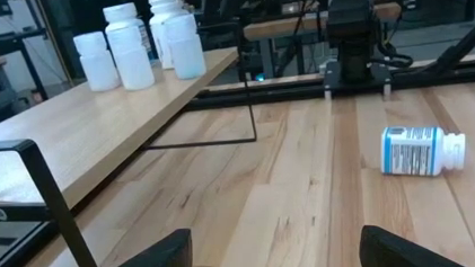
[request] What's the bottle at (422, 150)'s width? [cm] Roughly is fine.
[reply] 5 centimetres
